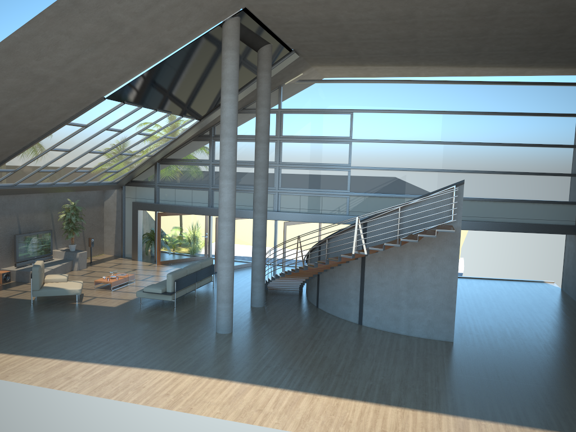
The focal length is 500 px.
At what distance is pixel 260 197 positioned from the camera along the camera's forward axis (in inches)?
519

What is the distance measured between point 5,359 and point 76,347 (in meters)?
1.25

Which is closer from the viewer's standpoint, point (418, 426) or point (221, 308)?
point (418, 426)

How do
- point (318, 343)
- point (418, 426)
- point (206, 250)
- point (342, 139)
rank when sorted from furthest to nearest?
point (206, 250), point (342, 139), point (318, 343), point (418, 426)

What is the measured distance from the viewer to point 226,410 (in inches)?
303

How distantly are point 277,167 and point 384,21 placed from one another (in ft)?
22.9

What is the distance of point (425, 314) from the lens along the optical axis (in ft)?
37.2

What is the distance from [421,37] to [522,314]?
25.8 ft

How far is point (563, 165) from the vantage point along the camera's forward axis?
51.9ft

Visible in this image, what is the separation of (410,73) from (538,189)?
5636 millimetres

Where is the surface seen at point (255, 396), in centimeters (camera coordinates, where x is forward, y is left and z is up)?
(820, 54, -297)

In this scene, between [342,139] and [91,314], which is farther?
[342,139]

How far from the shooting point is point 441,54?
14178 mm

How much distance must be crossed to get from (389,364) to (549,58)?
33.3ft

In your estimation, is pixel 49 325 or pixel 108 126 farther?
pixel 108 126

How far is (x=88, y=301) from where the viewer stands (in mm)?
13446

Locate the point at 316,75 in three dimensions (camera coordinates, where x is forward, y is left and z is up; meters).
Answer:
(17.65, -1.02, 4.96)

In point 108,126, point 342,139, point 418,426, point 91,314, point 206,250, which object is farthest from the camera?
point 206,250

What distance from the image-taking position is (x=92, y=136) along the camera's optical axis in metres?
13.4

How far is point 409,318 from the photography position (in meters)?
11.5

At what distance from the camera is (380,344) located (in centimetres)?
1089

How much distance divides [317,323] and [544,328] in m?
5.66

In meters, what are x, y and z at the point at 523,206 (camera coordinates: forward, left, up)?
(16.04, -7.59, 0.30)
